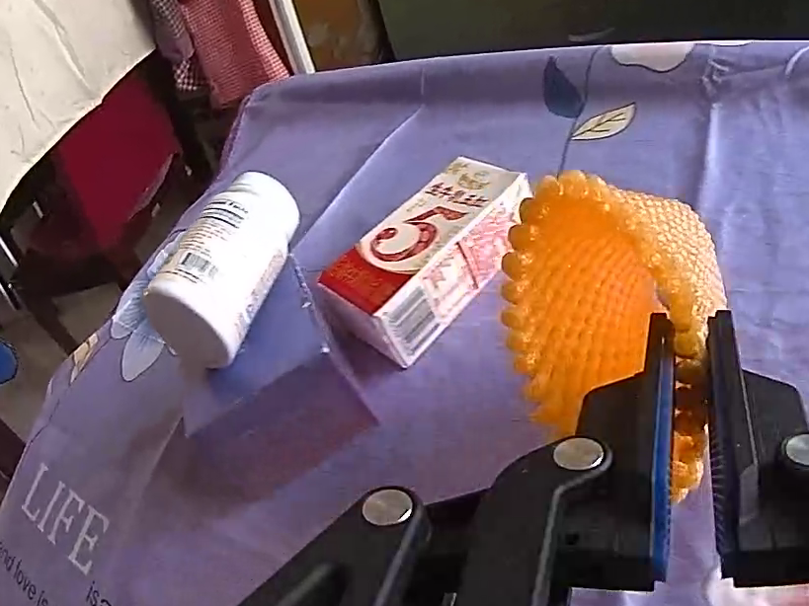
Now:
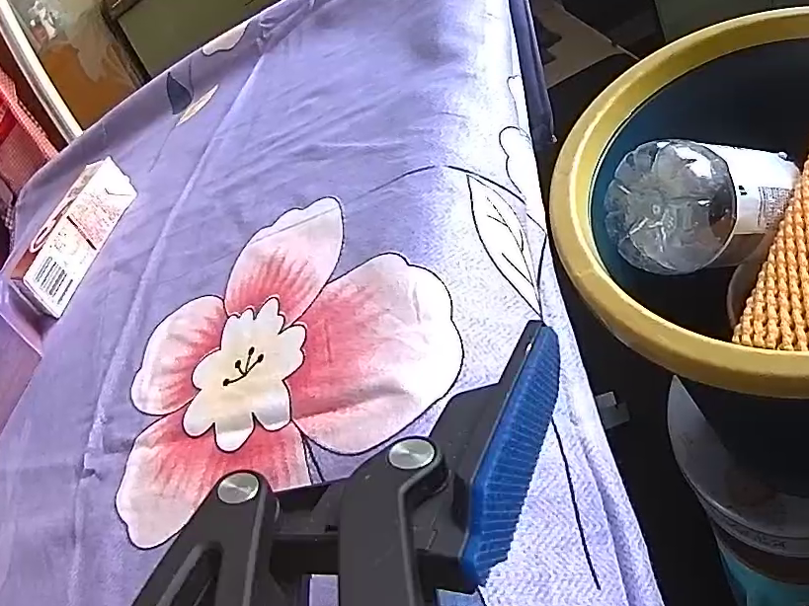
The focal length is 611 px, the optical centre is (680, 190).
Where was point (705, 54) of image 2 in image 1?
out of view
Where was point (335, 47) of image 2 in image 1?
out of view
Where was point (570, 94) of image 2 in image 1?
out of view
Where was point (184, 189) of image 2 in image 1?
hidden
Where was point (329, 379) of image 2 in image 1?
out of view
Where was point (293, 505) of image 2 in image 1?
on the gripper
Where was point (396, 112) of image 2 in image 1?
out of view
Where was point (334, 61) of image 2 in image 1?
out of view
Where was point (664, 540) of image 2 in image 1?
out of view
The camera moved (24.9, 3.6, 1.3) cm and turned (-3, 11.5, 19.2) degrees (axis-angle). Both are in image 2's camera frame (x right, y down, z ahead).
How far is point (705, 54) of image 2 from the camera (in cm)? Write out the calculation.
In image 1: out of view, so can't triangulate
Estimated depth ≈ 33.9 cm
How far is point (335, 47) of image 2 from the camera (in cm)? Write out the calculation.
In image 1: out of view, so can't triangulate
Estimated depth ≈ 35.7 cm
